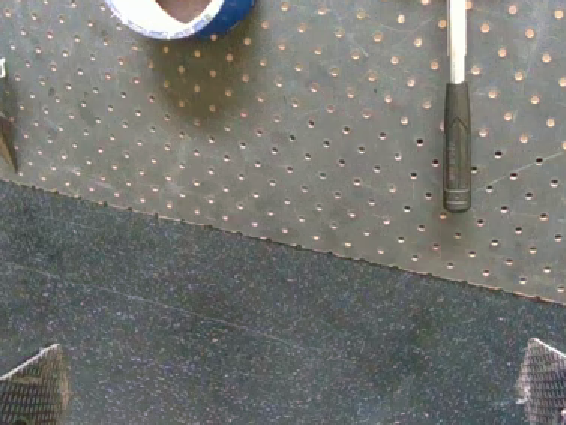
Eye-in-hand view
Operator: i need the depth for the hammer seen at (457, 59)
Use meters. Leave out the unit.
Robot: 0.297
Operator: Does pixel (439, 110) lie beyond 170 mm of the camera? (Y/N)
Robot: Y
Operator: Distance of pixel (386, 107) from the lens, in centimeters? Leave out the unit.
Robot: 33.0
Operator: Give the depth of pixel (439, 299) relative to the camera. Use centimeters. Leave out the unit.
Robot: 35.3
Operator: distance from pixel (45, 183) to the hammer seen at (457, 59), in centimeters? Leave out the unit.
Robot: 37.0
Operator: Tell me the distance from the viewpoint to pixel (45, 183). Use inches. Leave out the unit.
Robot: 18.0
